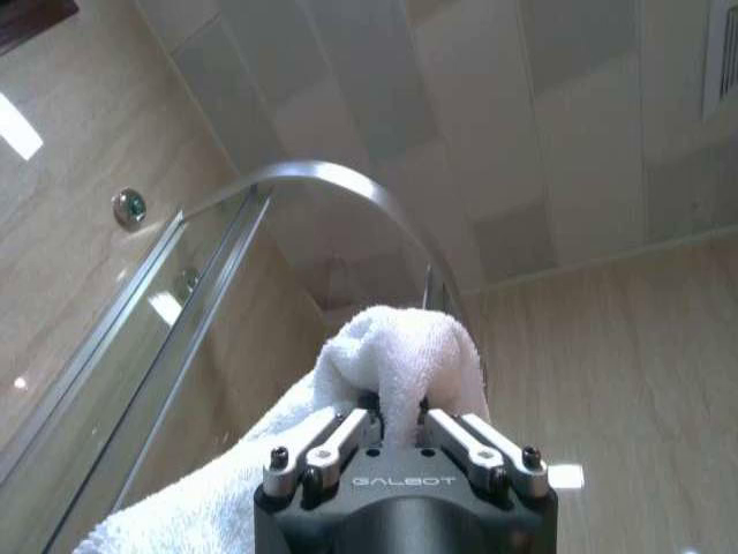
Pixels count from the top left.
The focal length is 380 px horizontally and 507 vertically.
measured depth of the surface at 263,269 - 1658 mm.
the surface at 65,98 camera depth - 1153 mm.
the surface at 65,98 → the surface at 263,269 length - 789 mm.
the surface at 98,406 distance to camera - 1041 mm.
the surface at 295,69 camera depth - 1283 mm.
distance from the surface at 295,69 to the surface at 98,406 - 984 mm.
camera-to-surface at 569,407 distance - 1179 mm.
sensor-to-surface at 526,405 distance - 1249 mm.
